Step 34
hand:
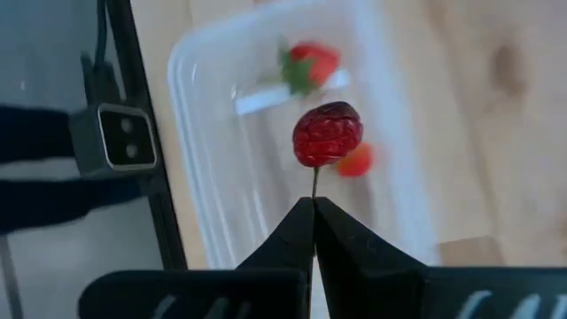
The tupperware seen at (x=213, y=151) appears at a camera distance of 22.7 centimetres.
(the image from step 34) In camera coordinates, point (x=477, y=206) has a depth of 18.9 centimetres.
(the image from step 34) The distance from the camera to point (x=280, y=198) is 21.7 centimetres.
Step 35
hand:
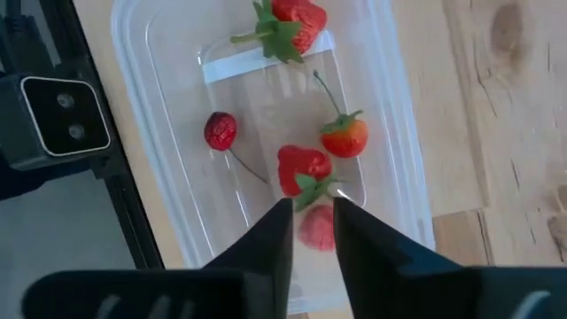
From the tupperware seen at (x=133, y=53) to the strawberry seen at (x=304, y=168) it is 13.9 centimetres.
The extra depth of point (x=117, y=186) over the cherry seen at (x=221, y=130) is 3.2 centimetres.
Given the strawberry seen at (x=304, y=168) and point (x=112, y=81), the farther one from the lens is point (x=112, y=81).
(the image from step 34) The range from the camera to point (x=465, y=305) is 3.6 centimetres.
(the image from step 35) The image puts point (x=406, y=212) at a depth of 19.2 centimetres.
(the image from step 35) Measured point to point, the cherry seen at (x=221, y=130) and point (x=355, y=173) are 9.0 centimetres apart.
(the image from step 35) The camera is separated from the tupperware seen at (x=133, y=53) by 19.2 centimetres.
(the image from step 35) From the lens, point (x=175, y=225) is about 21.0 centimetres away.
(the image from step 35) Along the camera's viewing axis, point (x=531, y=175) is 17.9 centimetres out.
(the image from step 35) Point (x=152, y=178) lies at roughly 20.5 centimetres from the camera.
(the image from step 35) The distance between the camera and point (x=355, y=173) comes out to 19.0 centimetres.
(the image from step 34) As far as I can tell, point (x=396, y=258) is 6.3 centimetres from the camera.
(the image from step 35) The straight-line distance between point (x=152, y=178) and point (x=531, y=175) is 25.1 centimetres.
